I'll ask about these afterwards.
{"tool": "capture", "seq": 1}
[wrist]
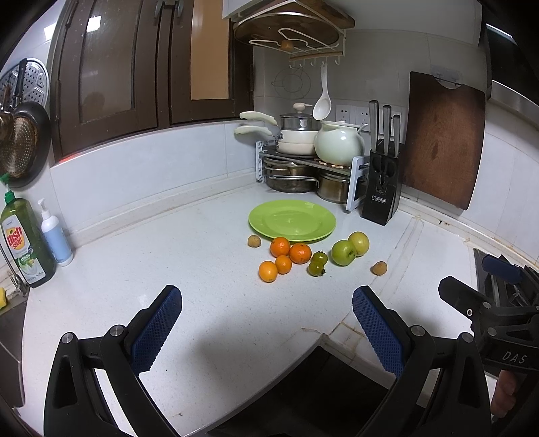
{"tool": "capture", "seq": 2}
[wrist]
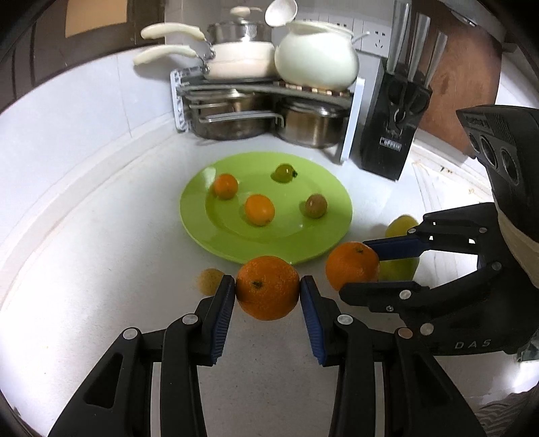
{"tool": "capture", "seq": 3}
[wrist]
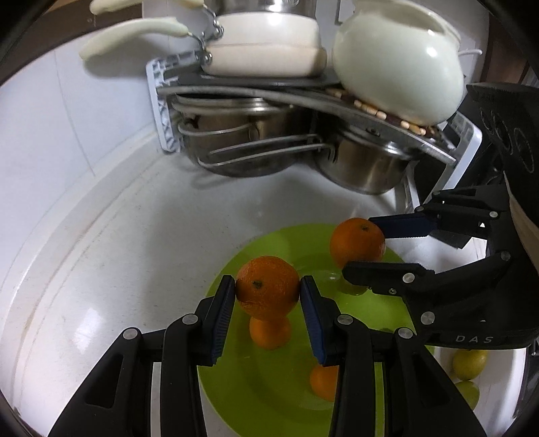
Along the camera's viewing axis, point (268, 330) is 133 mm out.
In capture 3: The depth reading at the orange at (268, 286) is 109 mm.
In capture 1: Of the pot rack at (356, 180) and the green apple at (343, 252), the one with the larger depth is the pot rack.
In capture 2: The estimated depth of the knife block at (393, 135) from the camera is 292 mm.
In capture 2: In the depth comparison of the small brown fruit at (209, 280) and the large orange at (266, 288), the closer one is the large orange.
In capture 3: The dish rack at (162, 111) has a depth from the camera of 240 mm.
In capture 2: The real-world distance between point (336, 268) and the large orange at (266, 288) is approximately 55 mm.
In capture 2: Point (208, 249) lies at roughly 196 mm from the camera.
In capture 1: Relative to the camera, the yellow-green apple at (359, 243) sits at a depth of 389 mm.
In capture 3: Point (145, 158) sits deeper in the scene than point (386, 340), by 211 mm.
